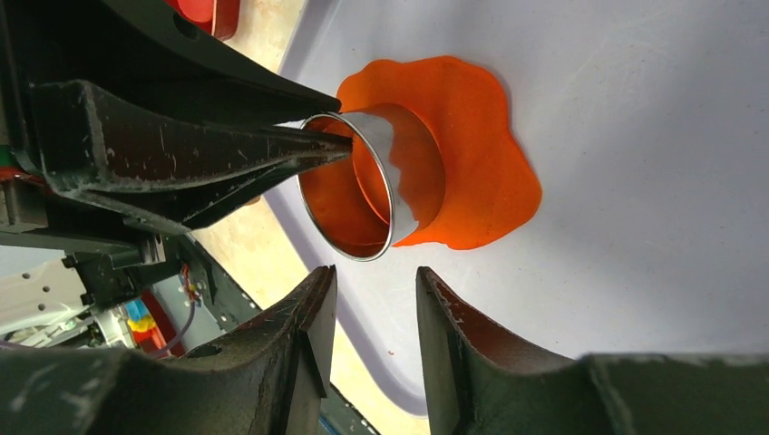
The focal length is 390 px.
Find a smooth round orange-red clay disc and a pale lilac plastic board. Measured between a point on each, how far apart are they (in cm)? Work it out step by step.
Smooth round orange-red clay disc: at (444, 88), depth ≈ 16.4 cm
Pale lilac plastic board: at (631, 271), depth ≈ 13.8 cm
Gap in the image plane ≈ 9.6 cm
Depth gap = 16.4 − 13.8 = 2.6 cm
Total distance = √(gap in the image plane² + depth gap²) = √(9.6² + 2.6²) = 9.9 cm
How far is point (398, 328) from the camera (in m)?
0.252
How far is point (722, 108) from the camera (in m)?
0.107
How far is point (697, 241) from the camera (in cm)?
12.1
